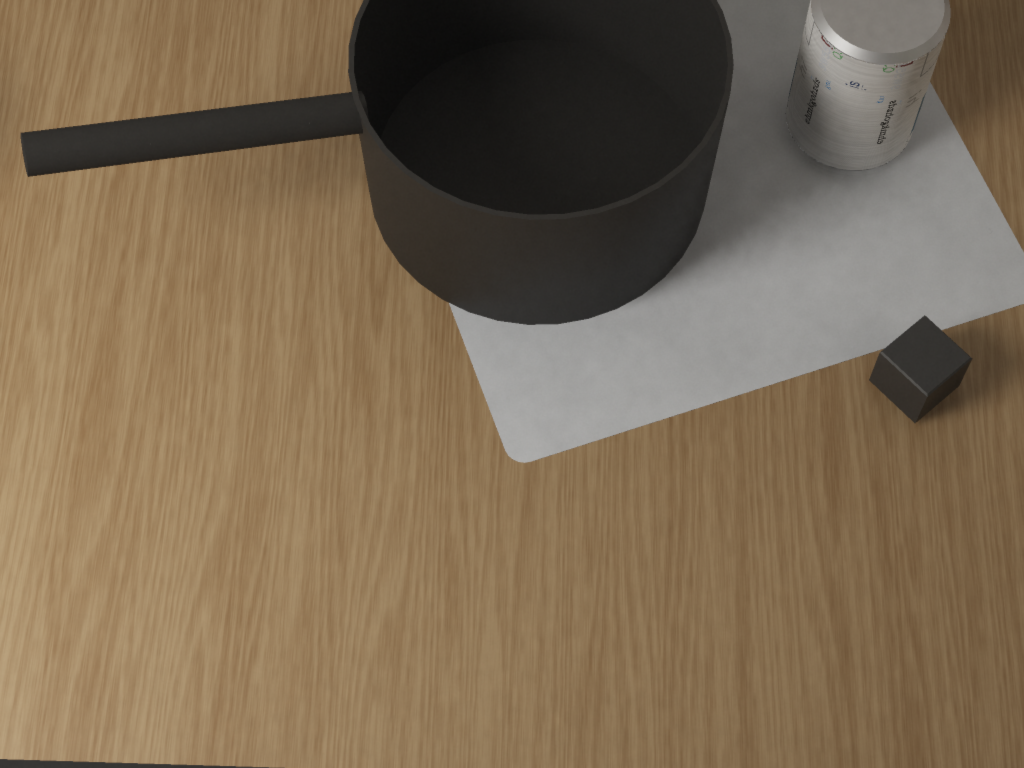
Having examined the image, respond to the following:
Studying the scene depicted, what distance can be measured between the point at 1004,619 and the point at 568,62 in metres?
0.407

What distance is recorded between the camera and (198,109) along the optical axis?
1.083 metres

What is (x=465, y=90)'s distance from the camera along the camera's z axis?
108.4 centimetres

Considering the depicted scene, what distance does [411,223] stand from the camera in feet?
3.185

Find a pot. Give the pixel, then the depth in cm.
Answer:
[496,143], 106.7 cm

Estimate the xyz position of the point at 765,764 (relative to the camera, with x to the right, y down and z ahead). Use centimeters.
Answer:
(12.5, 18.7, 91.0)

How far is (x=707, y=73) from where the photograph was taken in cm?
101.4

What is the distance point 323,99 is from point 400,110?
0.138m

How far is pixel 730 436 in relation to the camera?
3.245ft

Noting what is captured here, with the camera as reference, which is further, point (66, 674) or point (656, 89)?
point (656, 89)

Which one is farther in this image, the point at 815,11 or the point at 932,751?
the point at 815,11

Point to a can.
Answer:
(863, 78)

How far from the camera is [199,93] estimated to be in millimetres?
1088

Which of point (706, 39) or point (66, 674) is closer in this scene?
point (66, 674)

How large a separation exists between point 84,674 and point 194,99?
35.1 centimetres

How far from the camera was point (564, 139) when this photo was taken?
3.505 ft

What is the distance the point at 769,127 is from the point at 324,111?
0.281 m

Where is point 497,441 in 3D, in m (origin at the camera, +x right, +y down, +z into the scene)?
(-0.008, 0.031, 0.988)

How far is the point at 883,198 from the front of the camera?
1.055m
